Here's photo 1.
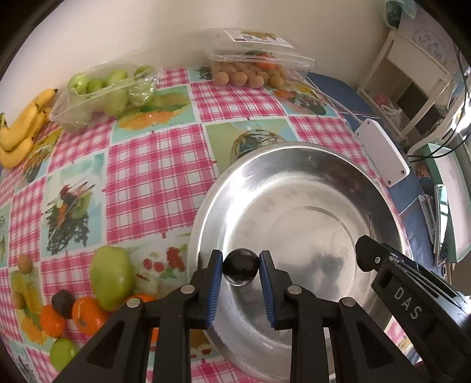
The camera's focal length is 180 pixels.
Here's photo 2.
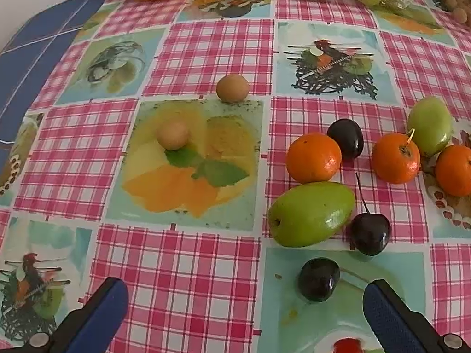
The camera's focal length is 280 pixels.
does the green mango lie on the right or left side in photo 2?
Right.
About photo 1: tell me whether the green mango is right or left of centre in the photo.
Left.
